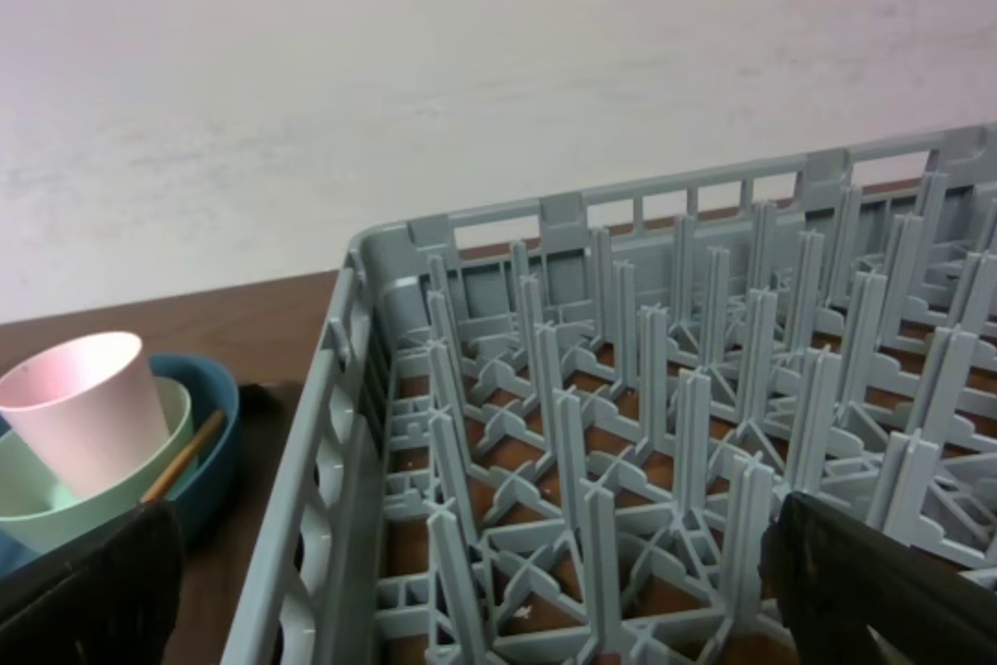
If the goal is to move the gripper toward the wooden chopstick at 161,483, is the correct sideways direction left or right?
left

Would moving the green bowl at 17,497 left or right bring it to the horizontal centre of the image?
right

